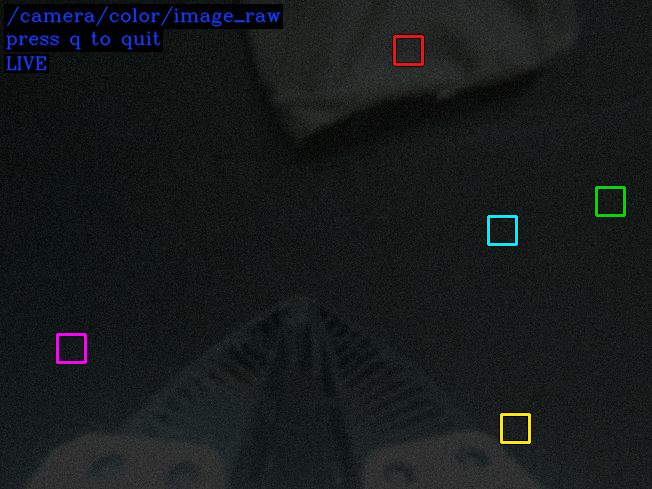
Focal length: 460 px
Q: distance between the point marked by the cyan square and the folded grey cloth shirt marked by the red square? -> approx. 12.2 cm
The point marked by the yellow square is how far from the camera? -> approx. 29.5 cm
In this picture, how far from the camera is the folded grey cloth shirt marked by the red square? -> approx. 25.8 cm
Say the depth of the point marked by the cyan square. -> approx. 28.8 cm
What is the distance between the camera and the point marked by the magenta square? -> approx. 27.7 cm
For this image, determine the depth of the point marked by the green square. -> approx. 29.3 cm
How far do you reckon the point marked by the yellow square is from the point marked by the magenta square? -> approx. 27.8 cm
